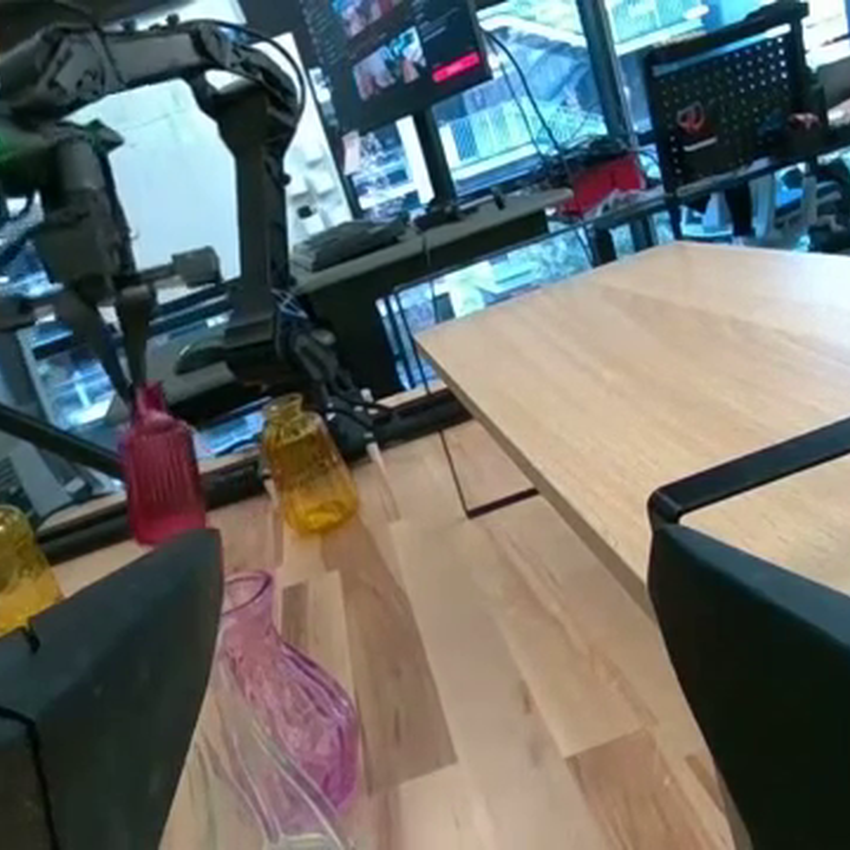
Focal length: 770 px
The purple vase at x=296, y=697 is on the left or the right of the end effector?
=> Left, no doubt.
the depth at the purple vase at x=296, y=697?
=> Close to 43.0 cm.
